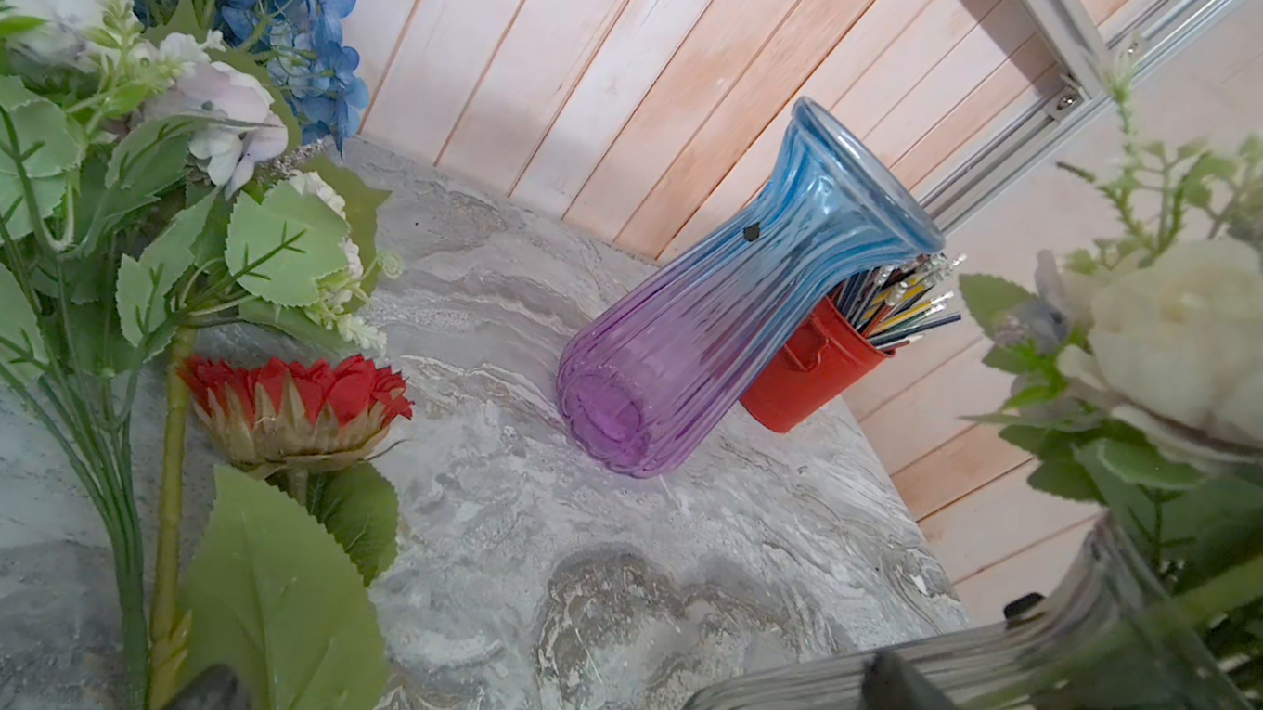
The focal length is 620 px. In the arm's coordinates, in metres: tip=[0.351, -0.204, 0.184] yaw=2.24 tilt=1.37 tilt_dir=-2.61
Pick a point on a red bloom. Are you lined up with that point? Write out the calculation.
Red bloom: at (294, 393)
Going straight down, the gripper lands: below the image
Gap right in the image ≈ -0.040 m
Gap up in the image ≈ 0.125 m
Image right, in the arm's axes = (cos(yaw), sin(yaw)) = (cos(2.24), sin(2.24)) = (-0.620, 0.784)
Image up, in the arm's axes = (-sin(yaw), cos(yaw)) = (-0.784, -0.620)
Move = gap right · image right + gap up · image up = -0.040 · (-0.620, 0.784) + 0.125 · (-0.784, -0.620) = (-0.073, -0.109) m
New position = tip + move = (0.351, -0.204) + (-0.073, -0.109) = (0.278, -0.313) m
Distance to move = √((-0.073)² + (-0.109)²) = 0.131 m
Lined up (within 0.02 m)? 0.131 ≥ 0.02, so no
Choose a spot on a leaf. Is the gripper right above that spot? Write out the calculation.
Leaf: at (285, 629)
Going straight down, the gripper lands: below the image
Gap right in the image ≈ -0.013 m
Gap up in the image ≈ 0.065 m
Image right, in the arm's axes = (cos(yaw), sin(yaw)) = (cos(2.24), sin(2.24)) = (-0.620, 0.784)
Image up, in the arm's axes = (-sin(yaw), cos(yaw)) = (-0.784, -0.620)
Move = gap right · image right + gap up · image up = -0.013 · (-0.620, 0.784) + 0.065 · (-0.784, -0.620) = (-0.043, -0.050) m
New position = tip + move = (0.351, -0.204) + (-0.043, -0.050) = (0.308, -0.254) m
Distance to move = √((-0.043)² + (-0.050)²) = 0.066 m
Lined up (within 0.02 m)? 0.066 ≥ 0.02, so no
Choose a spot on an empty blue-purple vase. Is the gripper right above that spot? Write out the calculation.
Empty blue-purple vase: at (698, 339)
Going straight down, the gripper lands: below the image
Gap right in the image ≈ 0.142 m
Gap up in the image ≈ 0.223 m
Image right, in the arm's axes = (cos(yaw), sin(yaw)) = (cos(2.24), sin(2.24)) = (-0.620, 0.784)
Image up, in the arm's axes = (-sin(yaw), cos(yaw)) = (-0.784, -0.620)
Move = gap right · image right + gap up · image up = 0.142 · (-0.620, 0.784) + 0.223 · (-0.784, -0.620) = (-0.263, -0.027) m
New position = tip + move = (0.351, -0.204) + (-0.263, -0.027) = (0.088, -0.231) m
Distance to move = √((-0.263)² + (-0.027)²) = 0.264 m
Lined up (within 0.02 m)? 0.264 ≥ 0.02, so no
